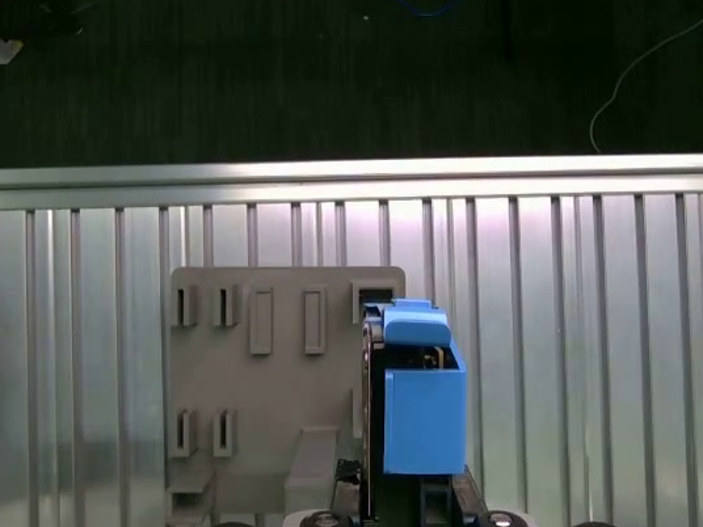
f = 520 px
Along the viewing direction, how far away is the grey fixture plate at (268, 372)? 457 millimetres.
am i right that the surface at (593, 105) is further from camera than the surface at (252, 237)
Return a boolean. True
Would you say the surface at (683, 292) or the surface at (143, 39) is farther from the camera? The surface at (143, 39).
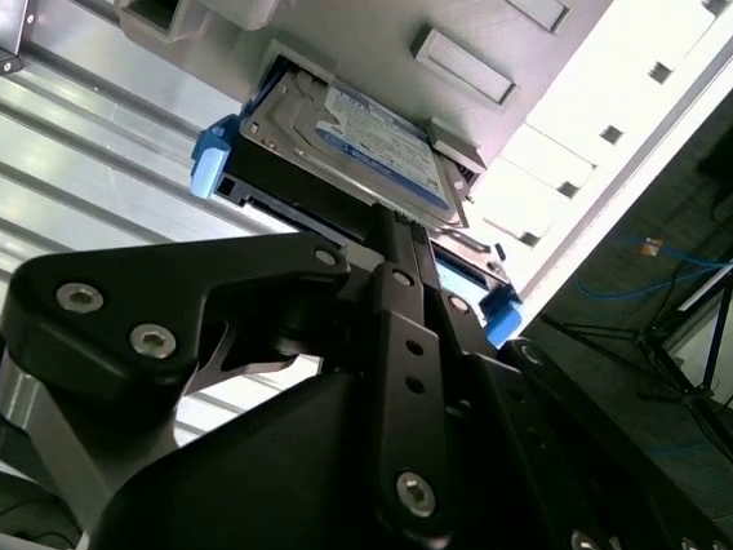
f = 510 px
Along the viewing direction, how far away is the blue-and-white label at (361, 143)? 200 millimetres.
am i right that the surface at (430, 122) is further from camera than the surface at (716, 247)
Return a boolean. False
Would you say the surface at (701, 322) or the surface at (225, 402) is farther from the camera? The surface at (701, 322).
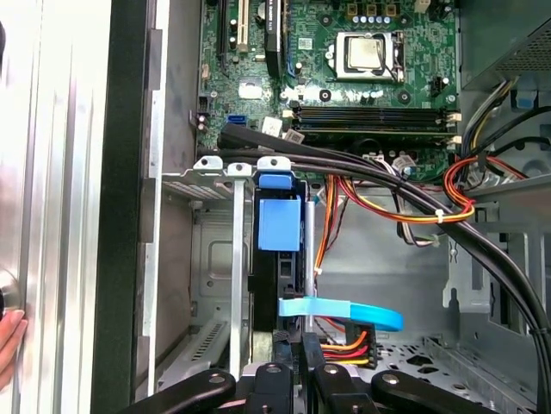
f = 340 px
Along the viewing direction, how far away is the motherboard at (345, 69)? 318 millimetres.
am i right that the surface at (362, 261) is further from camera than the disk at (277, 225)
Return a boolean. True
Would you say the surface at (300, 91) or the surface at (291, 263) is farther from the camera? The surface at (300, 91).
